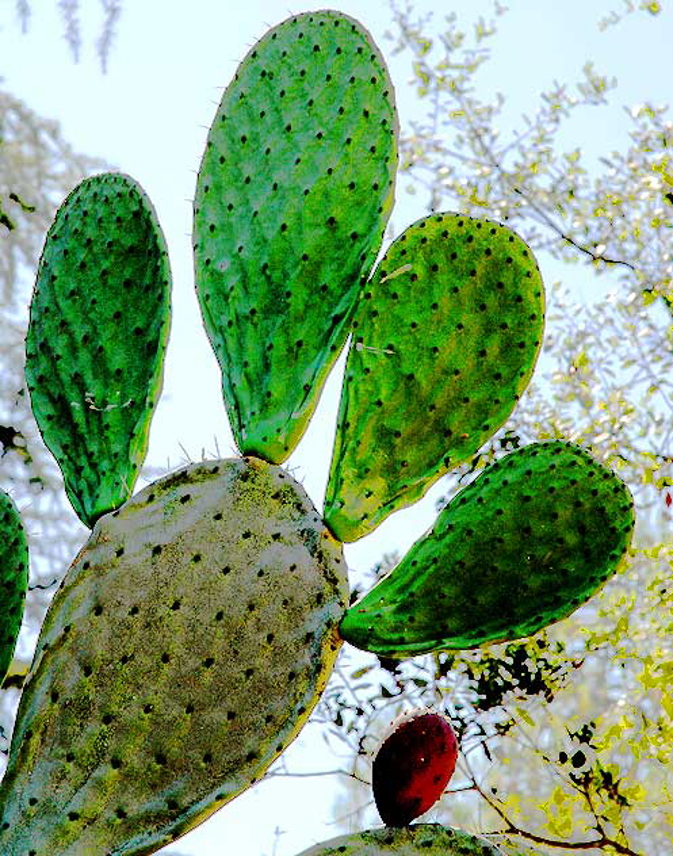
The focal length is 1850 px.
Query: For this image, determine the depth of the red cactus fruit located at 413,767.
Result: 1.2 meters, roughly.
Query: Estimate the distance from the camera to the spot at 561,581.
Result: About 1.2 meters.
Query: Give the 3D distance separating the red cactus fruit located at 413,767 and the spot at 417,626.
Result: ~0.1 meters
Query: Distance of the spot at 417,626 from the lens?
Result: About 1.2 meters from the camera.
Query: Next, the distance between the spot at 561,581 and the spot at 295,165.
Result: roughly 0.4 meters
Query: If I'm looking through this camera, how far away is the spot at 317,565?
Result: 1.2 meters from the camera.
